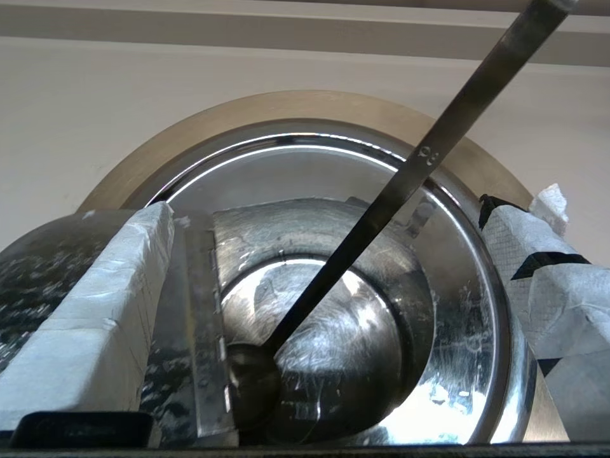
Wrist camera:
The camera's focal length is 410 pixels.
Operator: Find the distance between the spot at column 457, row 373 and the camera.
A) 149 mm
B) 306 mm
C) 214 mm
D) 104 mm
Robot: C
Operator: Roughly how far is the spot at column 208, row 170 from the spot at column 602, row 197 in the actual scene?
A) 248 mm
B) 164 mm
C) 375 mm
D) 566 mm
Robot: A
Operator: How much distance separates the camera from the spot at column 602, row 197?
A) 261 mm
B) 1353 mm
C) 452 mm
D) 782 mm
Robot: A
Operator: Find the distance between the spot at column 231, row 201 and the spot at column 457, row 373.
A) 300 mm
B) 157 mm
Robot: B
Operator: How far is the spot at column 198, row 193 from me, looking through this camera?
A) 244 mm
B) 367 mm
Robot: A
Operator: Is the spot at column 0, row 281 at less than 87 mm from the camera?
A) Yes
B) No
Robot: B
Operator: What's the distance from my viewpoint to the spot at column 354, row 140?
A) 252 mm
B) 180 mm
Robot: A
